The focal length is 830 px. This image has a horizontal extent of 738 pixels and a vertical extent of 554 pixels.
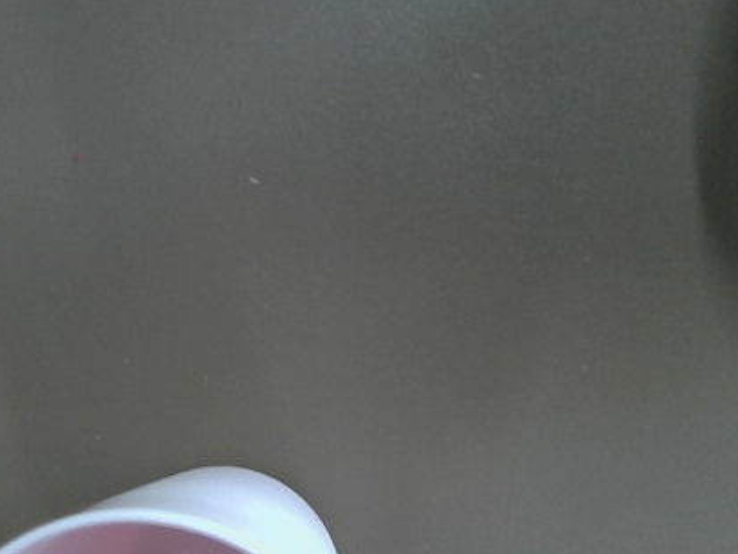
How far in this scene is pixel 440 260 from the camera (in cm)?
20.4

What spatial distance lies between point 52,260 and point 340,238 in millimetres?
73

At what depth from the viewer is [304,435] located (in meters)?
0.203

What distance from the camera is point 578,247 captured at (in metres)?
0.204

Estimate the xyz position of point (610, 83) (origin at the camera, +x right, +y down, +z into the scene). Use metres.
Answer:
(0.057, -0.046, 0.205)

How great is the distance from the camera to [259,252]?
0.668 ft

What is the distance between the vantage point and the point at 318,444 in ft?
0.665

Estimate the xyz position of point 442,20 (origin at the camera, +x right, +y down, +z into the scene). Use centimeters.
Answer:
(1.7, -6.2, 20.5)

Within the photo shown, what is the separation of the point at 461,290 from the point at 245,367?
0.056m

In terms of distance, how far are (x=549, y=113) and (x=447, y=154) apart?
26 mm

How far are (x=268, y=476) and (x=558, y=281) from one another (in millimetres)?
85

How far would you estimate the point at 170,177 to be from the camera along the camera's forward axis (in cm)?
20.4

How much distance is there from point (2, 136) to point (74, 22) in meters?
0.034

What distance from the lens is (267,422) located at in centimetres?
20.3

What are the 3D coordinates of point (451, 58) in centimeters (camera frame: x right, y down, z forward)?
(1.9, -5.3, 20.5)

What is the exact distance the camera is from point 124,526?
0.639ft

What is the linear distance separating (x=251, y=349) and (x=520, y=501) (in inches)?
2.98

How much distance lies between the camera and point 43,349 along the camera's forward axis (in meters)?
0.203
